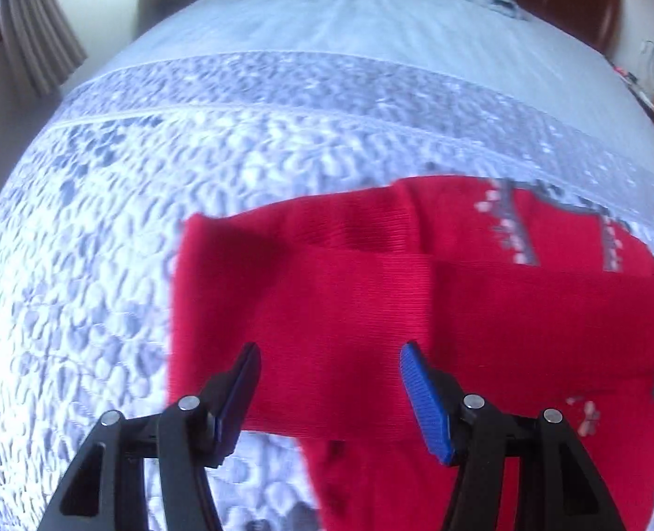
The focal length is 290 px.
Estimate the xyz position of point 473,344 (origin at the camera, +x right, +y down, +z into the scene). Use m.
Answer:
(0.092, 0.049, 0.158)

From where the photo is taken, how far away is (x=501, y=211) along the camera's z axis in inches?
8.46

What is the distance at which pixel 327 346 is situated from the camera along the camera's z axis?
0.155 metres

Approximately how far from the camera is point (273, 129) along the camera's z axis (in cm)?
25.0

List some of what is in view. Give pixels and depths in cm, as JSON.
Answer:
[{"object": "blue-white quilted bedspread", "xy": [96, 244], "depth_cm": 19.1}]

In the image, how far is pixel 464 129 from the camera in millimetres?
267

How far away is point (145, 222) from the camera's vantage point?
20.1 centimetres

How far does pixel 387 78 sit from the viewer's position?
30.1 centimetres

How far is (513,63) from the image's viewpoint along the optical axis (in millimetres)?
362

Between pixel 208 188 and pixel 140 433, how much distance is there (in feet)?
0.646

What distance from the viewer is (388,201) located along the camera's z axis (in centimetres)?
21.2

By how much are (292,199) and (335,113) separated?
0.123 m

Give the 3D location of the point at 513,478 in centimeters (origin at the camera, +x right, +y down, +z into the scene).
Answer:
(12.2, 13.9, 11.7)

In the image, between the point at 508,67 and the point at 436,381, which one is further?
the point at 508,67

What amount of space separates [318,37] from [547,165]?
388 mm

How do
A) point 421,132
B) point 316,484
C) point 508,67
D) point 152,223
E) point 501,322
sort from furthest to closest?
point 508,67 → point 421,132 → point 152,223 → point 501,322 → point 316,484

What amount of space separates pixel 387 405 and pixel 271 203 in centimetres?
16.0

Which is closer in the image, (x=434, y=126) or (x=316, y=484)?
(x=316, y=484)
